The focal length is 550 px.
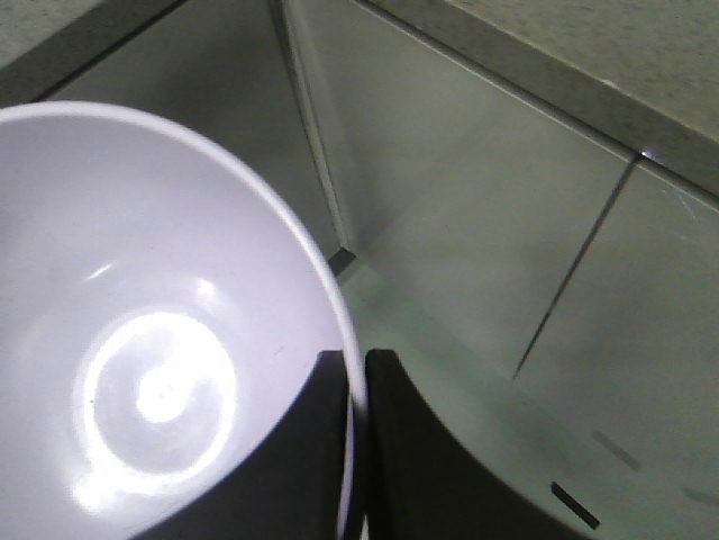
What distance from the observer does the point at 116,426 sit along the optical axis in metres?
0.162

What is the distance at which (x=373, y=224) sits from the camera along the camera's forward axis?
0.891 metres

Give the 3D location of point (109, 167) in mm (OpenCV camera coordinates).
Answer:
(-65, -22, 145)

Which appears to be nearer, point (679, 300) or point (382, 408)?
point (382, 408)

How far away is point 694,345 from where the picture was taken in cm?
50.3

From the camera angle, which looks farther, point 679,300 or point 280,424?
point 679,300

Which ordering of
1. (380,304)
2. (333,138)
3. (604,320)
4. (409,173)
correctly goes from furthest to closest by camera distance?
1. (380,304)
2. (333,138)
3. (409,173)
4. (604,320)

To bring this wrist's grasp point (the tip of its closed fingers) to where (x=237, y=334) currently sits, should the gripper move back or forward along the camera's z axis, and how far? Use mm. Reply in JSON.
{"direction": "forward", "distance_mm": 45}

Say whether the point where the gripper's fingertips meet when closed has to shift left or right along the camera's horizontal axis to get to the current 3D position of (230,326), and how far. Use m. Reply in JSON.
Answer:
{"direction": "left", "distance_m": 0.039}

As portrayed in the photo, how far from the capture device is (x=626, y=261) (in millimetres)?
472

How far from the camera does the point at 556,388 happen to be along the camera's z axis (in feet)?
2.581

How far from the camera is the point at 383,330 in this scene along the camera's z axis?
1.081m

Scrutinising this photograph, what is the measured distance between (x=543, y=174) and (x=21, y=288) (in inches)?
16.75

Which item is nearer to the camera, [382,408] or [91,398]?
[382,408]

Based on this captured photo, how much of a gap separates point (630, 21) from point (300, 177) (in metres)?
0.551

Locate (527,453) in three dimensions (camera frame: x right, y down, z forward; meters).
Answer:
(0.290, 0.351, 0.976)

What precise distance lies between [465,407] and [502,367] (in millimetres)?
173

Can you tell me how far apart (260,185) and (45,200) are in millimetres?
67

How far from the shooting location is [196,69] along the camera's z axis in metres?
0.581

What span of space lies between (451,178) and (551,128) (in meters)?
0.196

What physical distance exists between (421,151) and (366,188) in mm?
198

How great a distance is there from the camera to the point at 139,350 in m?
0.167

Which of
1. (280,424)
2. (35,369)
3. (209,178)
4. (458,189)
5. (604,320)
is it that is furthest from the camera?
(458,189)

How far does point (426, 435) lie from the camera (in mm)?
82

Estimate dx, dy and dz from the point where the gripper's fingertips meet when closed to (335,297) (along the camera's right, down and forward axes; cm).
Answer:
(-0.6, -2.1, -0.4)

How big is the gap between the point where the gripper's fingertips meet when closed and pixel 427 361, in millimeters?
957

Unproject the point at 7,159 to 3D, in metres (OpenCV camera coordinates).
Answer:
(-0.087, -0.023, 0.138)
